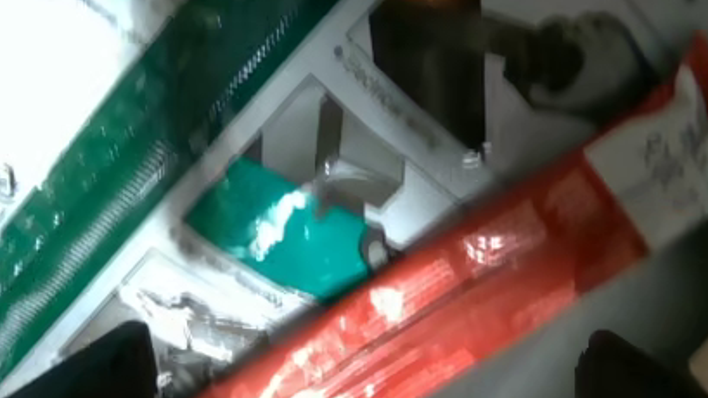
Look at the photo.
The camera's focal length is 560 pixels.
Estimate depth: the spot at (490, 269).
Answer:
109mm
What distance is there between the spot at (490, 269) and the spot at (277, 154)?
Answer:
46mm
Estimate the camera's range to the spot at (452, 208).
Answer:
108mm
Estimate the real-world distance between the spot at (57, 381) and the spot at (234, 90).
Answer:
53mm
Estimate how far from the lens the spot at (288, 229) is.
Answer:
112mm
